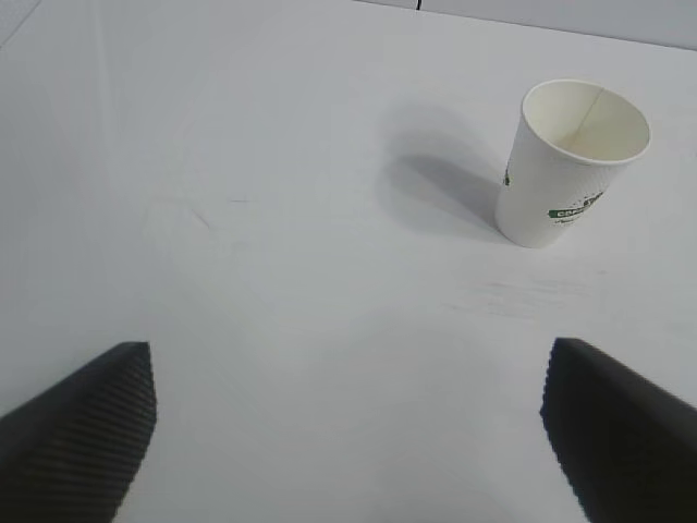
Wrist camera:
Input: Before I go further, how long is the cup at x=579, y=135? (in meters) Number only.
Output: 0.129
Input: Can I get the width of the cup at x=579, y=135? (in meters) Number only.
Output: 0.081
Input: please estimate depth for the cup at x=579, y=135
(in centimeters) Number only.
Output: 45.4
